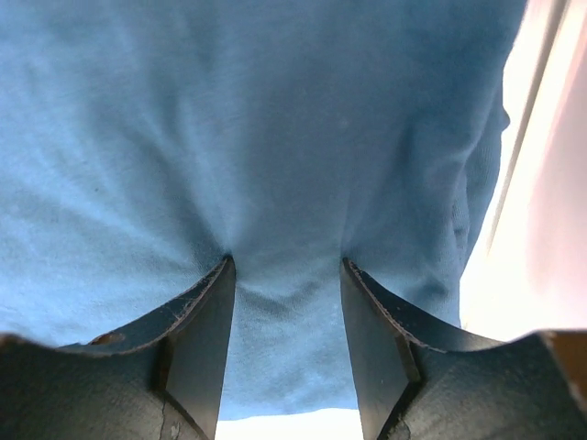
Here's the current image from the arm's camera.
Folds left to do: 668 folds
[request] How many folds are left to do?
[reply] There are 668 folds left to do.
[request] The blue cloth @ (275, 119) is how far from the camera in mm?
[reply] 131 mm
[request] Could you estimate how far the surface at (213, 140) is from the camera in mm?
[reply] 134 mm
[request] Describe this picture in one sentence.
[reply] Two dark gripper fingers are pressed close to a wrinkled blue cloth that fills most of the view, with a pale surface showing at the right and bottom edges.
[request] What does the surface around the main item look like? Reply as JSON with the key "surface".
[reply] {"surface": "pale, whitish"}
